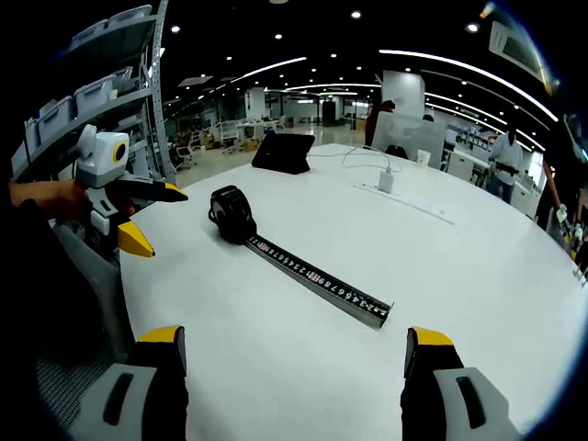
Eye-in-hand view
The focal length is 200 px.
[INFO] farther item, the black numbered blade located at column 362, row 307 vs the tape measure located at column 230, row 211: tape measure
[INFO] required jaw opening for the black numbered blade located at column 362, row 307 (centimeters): 3
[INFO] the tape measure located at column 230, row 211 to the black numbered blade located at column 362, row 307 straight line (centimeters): 23
